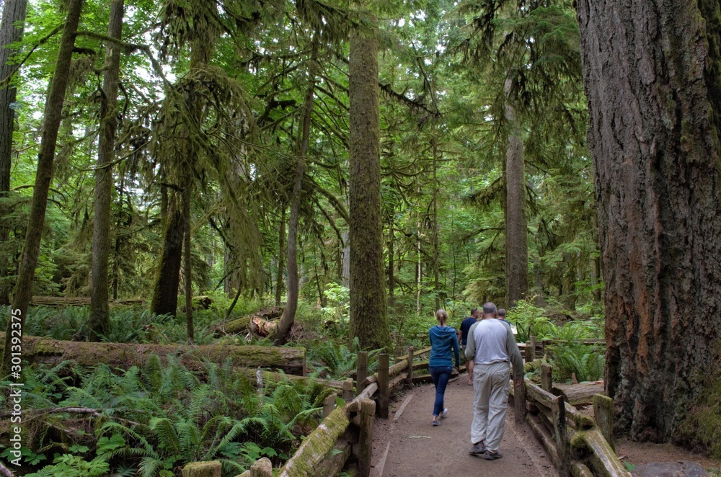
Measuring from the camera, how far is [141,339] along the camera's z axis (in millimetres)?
8984

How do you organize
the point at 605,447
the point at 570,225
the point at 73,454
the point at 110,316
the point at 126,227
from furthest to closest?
1. the point at 570,225
2. the point at 126,227
3. the point at 110,316
4. the point at 73,454
5. the point at 605,447

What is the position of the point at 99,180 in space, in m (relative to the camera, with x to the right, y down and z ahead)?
(-4.64, -1.03, 7.79)

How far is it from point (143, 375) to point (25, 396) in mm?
1544

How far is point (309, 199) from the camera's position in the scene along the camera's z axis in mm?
12195

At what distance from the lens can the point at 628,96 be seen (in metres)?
4.95

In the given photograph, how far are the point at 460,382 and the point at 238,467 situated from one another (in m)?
9.04

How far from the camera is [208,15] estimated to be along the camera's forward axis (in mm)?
8258

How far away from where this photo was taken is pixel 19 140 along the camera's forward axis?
624 inches

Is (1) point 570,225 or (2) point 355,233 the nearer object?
(2) point 355,233

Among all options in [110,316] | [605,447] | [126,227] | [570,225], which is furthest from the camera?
[570,225]

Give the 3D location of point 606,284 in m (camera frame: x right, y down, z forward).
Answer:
(2.96, 0.55, 5.26)

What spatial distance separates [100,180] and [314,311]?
367 inches

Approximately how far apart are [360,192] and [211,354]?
4.87m

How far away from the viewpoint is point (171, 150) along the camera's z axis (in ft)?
23.8

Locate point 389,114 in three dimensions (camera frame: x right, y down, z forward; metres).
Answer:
(1.04, -4.40, 15.55)

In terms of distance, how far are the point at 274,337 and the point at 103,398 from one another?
18.3 ft

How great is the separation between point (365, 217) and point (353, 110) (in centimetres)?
265

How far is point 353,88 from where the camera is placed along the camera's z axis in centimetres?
1070

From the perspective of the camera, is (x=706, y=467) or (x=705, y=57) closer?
(x=706, y=467)

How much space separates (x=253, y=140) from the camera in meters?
8.33

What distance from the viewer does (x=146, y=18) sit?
492 inches
